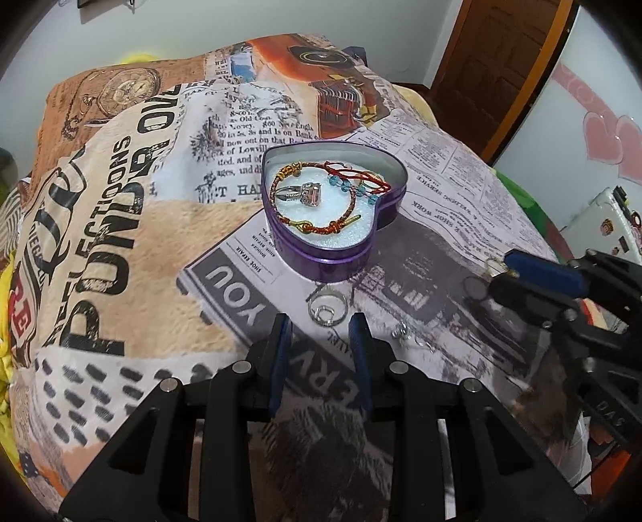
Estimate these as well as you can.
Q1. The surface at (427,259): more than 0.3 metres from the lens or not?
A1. No

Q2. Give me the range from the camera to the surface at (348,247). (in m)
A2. 0.122 metres

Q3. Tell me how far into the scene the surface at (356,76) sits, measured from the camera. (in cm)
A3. 37.1 centimetres

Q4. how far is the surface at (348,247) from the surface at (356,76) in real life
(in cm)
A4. 42.3 centimetres

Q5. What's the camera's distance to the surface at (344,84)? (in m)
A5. 0.313 metres

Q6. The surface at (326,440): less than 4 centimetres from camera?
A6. No

